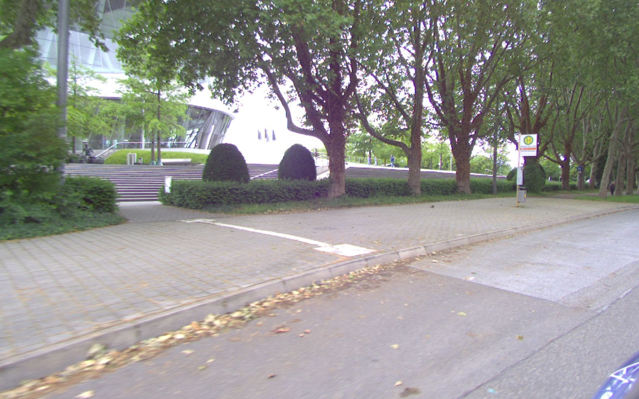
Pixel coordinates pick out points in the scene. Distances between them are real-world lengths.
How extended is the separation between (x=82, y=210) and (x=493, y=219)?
11501 mm

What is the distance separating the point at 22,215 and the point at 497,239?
1092cm

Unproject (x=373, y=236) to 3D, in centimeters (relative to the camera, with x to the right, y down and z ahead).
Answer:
(117, 78, 877)

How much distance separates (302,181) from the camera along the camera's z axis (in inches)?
714

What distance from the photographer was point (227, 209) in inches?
543

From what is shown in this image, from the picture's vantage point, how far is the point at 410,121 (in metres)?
23.5

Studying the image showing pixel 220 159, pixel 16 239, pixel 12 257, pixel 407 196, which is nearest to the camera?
pixel 12 257

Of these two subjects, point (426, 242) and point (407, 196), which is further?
point (407, 196)

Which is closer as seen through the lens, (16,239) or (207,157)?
(16,239)

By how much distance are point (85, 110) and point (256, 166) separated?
18501 mm

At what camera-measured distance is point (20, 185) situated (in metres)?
8.62

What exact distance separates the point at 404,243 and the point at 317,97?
12.2m

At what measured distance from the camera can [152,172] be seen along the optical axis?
26157 millimetres

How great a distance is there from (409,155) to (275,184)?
1038 centimetres

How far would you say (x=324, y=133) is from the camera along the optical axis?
1843 centimetres

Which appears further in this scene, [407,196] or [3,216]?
[407,196]

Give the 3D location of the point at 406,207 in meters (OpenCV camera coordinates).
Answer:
(3.70, 0.30, 17.01)

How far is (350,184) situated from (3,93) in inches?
578

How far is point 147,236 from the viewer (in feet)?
26.0

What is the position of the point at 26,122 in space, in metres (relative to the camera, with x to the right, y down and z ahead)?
(-6.47, -1.63, 8.43)

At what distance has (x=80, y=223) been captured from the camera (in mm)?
9001

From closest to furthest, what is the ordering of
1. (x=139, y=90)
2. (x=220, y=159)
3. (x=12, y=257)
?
(x=12, y=257)
(x=220, y=159)
(x=139, y=90)

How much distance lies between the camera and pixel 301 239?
313 inches
